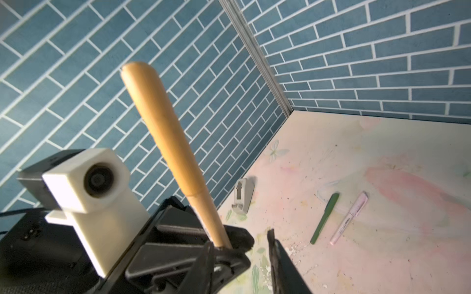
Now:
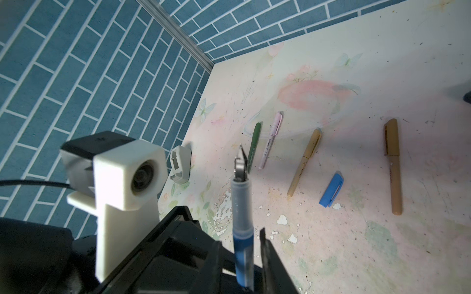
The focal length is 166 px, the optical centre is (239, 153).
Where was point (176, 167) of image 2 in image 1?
[238, 198]
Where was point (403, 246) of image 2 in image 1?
out of view
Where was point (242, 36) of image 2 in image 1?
[333, 98]
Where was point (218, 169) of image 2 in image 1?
[280, 219]
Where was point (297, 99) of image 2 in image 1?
[390, 188]
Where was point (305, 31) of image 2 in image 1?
[409, 117]
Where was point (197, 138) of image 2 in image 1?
[263, 176]
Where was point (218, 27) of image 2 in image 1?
[312, 85]
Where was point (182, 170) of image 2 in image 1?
[243, 202]
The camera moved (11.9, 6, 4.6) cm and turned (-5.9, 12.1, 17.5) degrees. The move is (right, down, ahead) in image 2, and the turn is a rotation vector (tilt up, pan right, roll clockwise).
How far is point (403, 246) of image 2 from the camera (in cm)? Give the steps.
Same point in image 1: out of view, so can't triangulate
Estimated depth: about 22.0 cm
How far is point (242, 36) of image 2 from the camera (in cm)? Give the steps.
Same point in image 1: (333, 98)
Lens distortion: small, but non-square pixels can throw off triangulation
Estimated depth: about 56.3 cm
